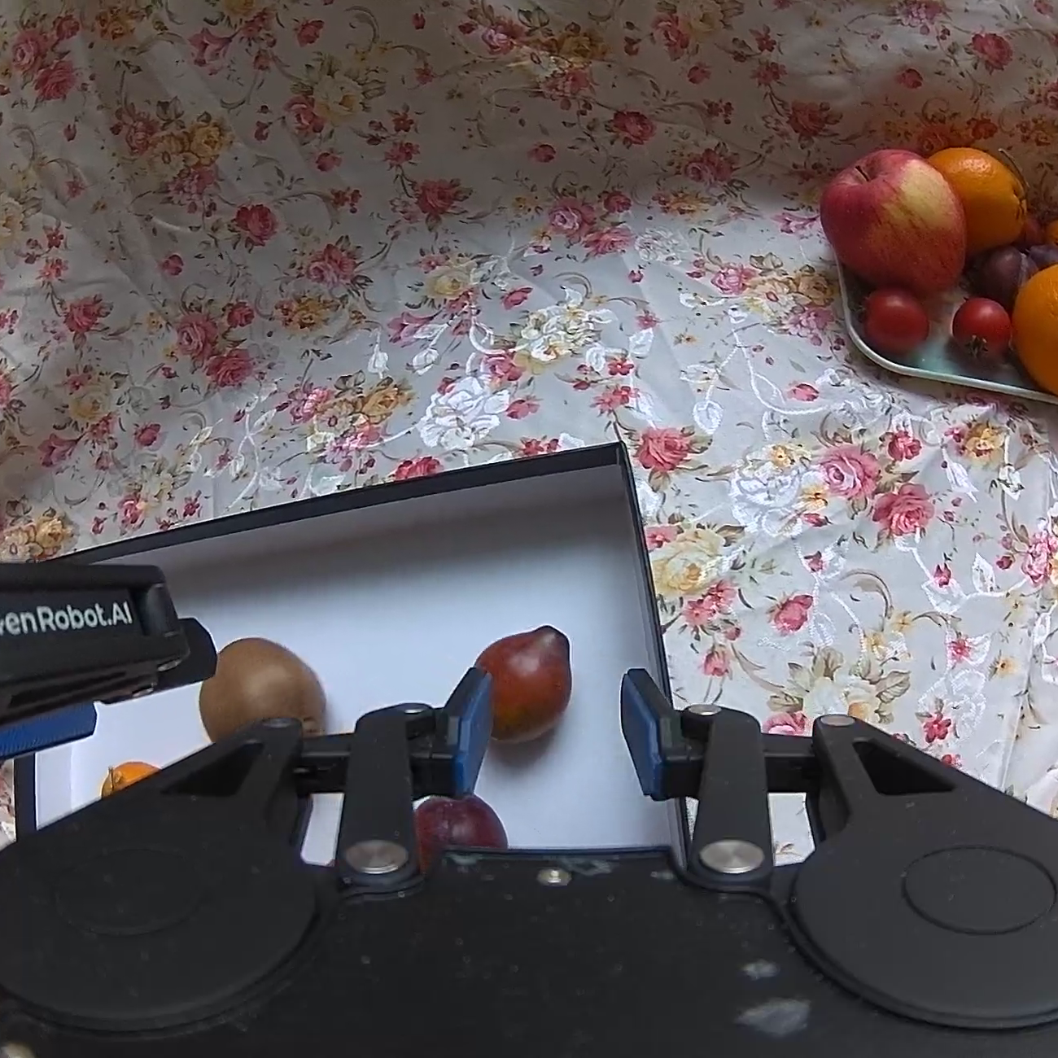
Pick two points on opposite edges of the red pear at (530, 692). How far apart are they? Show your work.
Actual size: about 3.5 cm
Edges: (518, 633), (540, 736)
Size in pixels = sqrt((540 - 518)^2 + (736 - 633)^2) = 105 px
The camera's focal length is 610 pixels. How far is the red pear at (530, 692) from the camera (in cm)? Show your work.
Depth = focal length * actual size / size in pixels = 610 * 3.5 / 105 = 20.3 cm
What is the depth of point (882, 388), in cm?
24.8
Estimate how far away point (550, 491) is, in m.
0.225
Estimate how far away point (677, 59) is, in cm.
25.7
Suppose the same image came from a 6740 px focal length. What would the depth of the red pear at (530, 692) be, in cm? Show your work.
Depth = focal length * actual size / size in pixels = 6740 * 3.5 / 105 = 224.7 cm
